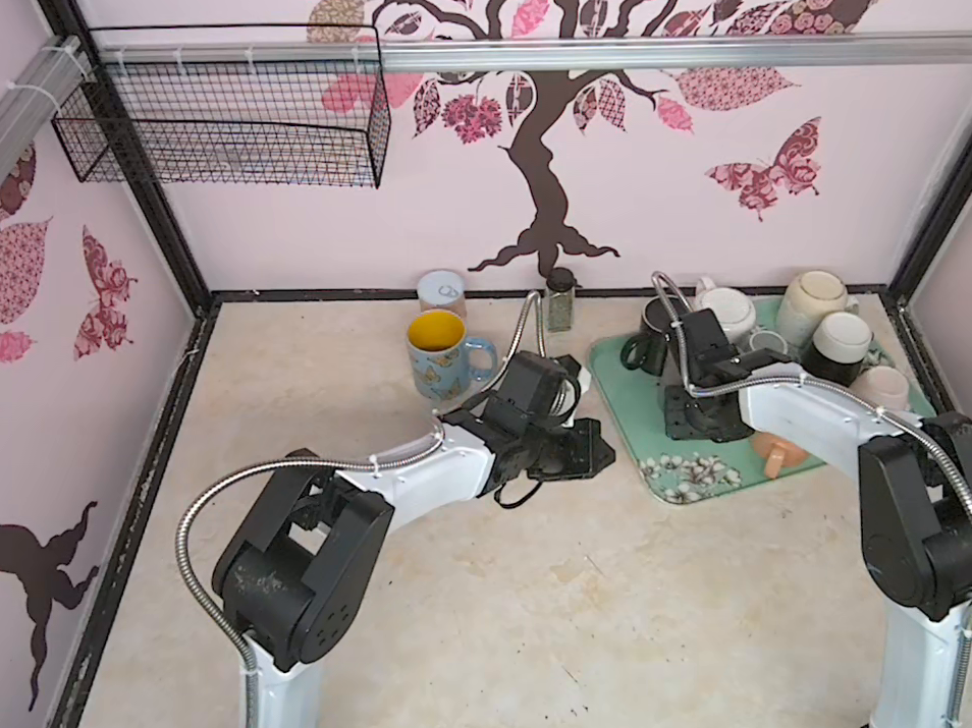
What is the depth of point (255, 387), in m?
1.11
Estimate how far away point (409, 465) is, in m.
0.60
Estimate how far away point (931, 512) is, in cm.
53.7
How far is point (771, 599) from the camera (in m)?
0.91
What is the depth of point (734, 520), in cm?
97.4
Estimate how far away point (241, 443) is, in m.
1.05
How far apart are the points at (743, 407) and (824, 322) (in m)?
0.41
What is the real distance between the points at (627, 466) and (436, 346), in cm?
31.1
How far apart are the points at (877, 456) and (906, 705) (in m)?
0.24
